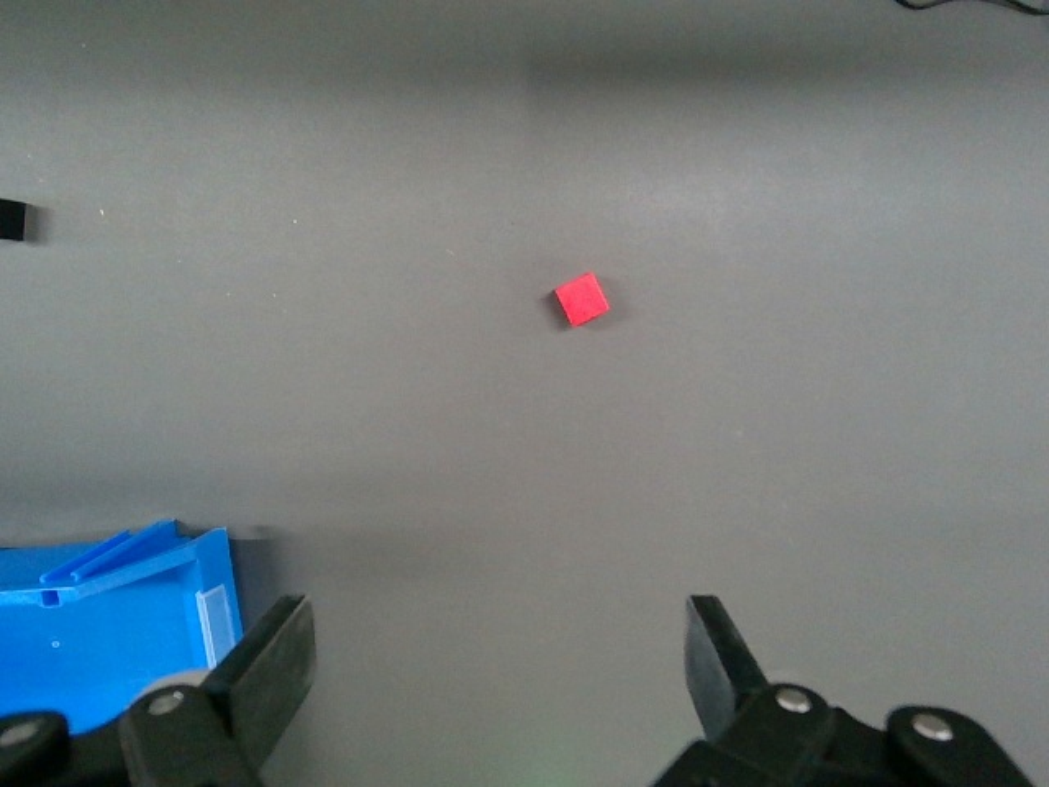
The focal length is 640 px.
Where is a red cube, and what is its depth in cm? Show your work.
Pixel: (581, 295)
Edges: (573, 281), (592, 319)
Apparent size = sqrt((592 - 573)**2 + (319 - 281)**2) = 42 px
Real size ~ 3.6 cm
Distance from the camera = focal length * real size / apparent size = 640 * 3.6 / 42 = 54.9 cm
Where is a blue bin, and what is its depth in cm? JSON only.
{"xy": [110, 615], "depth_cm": 63.3}
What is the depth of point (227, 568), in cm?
60.0
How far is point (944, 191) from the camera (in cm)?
55.4
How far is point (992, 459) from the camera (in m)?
0.60
